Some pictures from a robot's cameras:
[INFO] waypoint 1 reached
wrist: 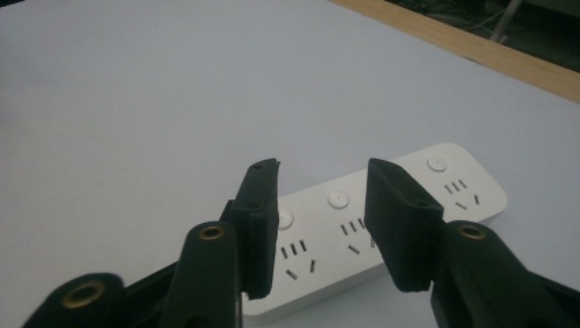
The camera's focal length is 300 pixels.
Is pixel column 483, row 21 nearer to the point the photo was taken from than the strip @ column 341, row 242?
Nope.
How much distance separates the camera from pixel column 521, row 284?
About 5.3 cm.
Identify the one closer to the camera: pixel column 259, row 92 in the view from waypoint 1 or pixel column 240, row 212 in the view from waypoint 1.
Pixel column 240, row 212 in the view from waypoint 1 is nearer.
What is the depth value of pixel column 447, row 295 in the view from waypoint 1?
That's 6.6 cm.
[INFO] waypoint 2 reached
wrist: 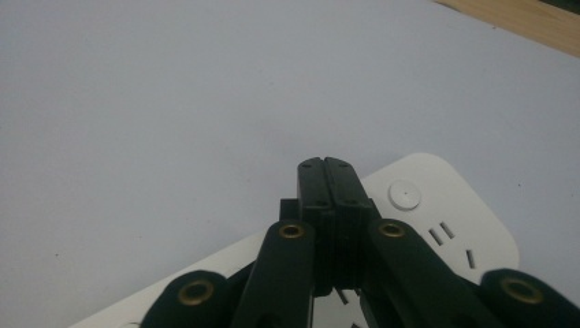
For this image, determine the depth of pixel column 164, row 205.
That's 16.6 cm.
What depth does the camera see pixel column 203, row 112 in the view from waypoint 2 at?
It's roughly 19.8 cm from the lens.
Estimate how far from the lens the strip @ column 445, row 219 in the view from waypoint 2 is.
The depth is 13.4 cm.
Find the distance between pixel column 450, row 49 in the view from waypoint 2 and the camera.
That's 23.3 cm.
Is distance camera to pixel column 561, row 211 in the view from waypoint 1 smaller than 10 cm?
Nope.
